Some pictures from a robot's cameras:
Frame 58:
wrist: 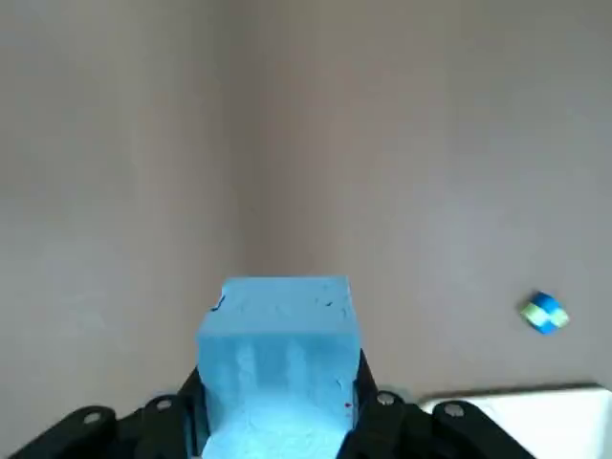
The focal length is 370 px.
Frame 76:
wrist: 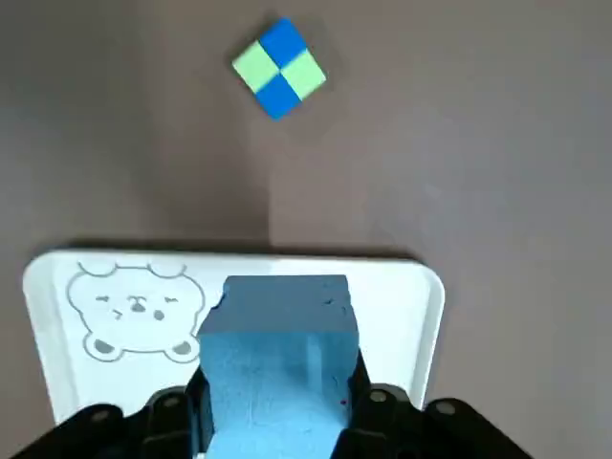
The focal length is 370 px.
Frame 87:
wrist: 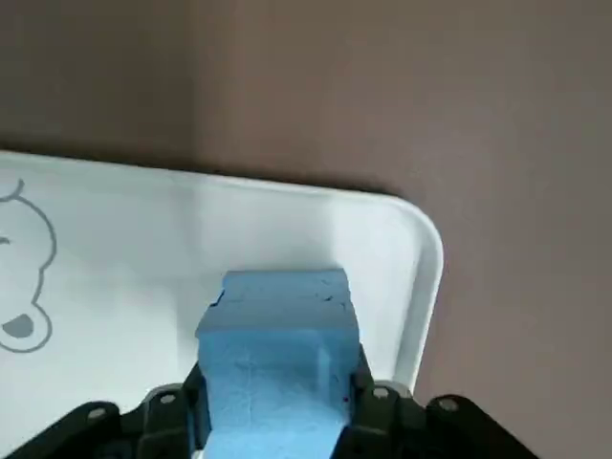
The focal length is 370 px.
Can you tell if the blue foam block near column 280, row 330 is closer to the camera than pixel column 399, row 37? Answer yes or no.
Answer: yes
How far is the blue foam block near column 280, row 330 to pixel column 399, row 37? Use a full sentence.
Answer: The Euclidean distance from the blue foam block near column 280, row 330 to pixel column 399, row 37 measures 12.7 cm.
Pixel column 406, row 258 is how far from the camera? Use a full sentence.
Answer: Pixel column 406, row 258 sits 17.6 cm from the camera.
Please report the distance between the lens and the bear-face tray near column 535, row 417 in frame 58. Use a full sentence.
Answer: The distance from the camera to the bear-face tray near column 535, row 417 in frame 58 is 55.1 cm.
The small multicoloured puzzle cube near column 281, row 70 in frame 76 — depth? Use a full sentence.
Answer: Measured from the camera, the small multicoloured puzzle cube near column 281, row 70 in frame 76 is 21.3 cm away.
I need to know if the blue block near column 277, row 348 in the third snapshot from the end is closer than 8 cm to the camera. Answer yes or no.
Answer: no
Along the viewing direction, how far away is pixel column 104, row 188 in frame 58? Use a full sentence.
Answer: Pixel column 104, row 188 in frame 58 appears at a camera distance of 44.5 cm.
